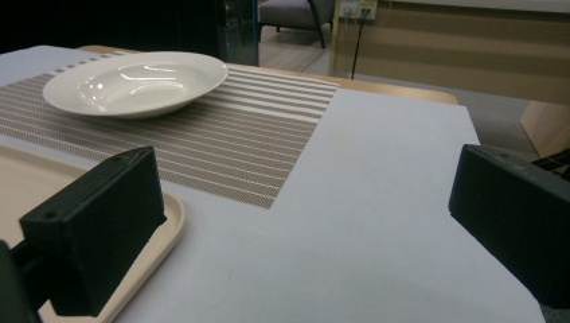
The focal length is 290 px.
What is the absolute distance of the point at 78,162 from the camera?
0.912ft

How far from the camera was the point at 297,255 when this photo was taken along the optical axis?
7.73 inches

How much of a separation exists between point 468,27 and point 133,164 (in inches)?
61.94

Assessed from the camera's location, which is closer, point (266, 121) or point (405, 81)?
point (266, 121)

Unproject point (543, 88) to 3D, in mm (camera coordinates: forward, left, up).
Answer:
(1300, -1162, 328)

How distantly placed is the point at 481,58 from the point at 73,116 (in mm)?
1554

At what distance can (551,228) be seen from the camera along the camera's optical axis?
0.203 ft

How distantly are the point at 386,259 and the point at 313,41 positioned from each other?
3590 millimetres

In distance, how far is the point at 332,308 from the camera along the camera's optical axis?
16.7 centimetres

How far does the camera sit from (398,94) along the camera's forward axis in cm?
47.4

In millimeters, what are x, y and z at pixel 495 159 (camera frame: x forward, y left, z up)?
(78, -56, 0)

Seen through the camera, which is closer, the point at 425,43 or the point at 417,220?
the point at 417,220

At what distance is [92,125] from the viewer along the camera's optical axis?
33.3cm

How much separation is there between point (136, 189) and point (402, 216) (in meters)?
0.20

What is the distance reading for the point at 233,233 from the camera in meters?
0.21

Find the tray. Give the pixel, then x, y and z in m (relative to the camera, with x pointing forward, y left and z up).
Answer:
(27, 182), at (0.247, 0.219, -0.018)

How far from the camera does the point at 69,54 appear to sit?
55.6 centimetres

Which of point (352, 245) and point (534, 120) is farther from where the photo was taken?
point (534, 120)
